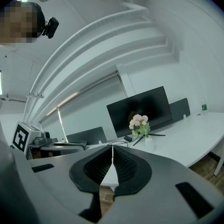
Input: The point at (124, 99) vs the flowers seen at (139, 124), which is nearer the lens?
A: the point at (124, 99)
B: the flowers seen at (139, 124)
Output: B
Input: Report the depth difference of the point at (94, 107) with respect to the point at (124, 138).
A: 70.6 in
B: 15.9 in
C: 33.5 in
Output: B
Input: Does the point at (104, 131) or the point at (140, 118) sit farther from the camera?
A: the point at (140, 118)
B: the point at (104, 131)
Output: B
